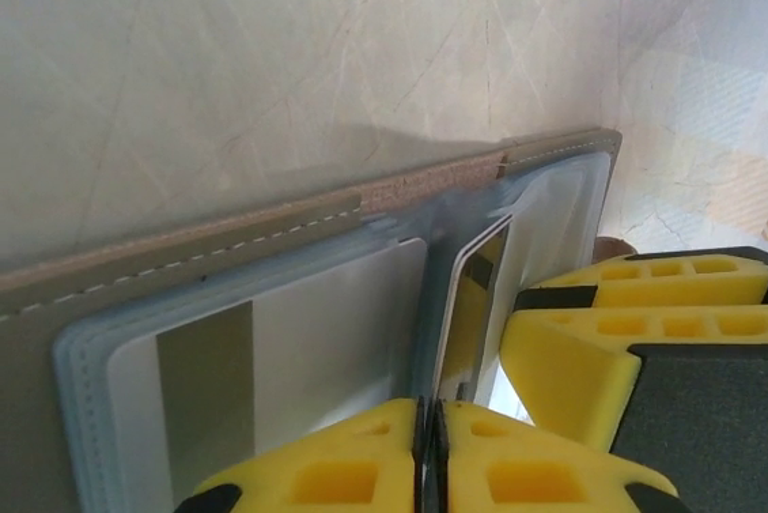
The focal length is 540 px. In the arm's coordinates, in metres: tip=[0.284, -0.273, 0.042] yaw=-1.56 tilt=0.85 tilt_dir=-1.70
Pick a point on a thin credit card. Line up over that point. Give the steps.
Thin credit card: pixel (475, 293)
Where the gripper would land: (366, 381)
Gap right in the image ≈ 0.028 m
Gap up in the image ≈ 0.006 m
Image right, in the arm's axes = (cos(yaw), sin(yaw)) = (cos(-1.56), sin(-1.56)) = (0.011, -1.000)
Image up, in the arm's axes = (-sin(yaw), cos(yaw)) = (1.000, 0.011)
Move = gap right × image right + gap up × image up = 0.028 × (0.011, -1.000) + 0.006 × (1.000, 0.011) = (0.006, -0.028) m
Target = tip + move = (0.284, -0.273) + (0.006, -0.028) = (0.290, -0.301) m
Length of the move = √(0.006² + (-0.028)²) = 0.029 m
Lined up to begin with (within 0.02 m)? 0.029 ≥ 0.02, so no
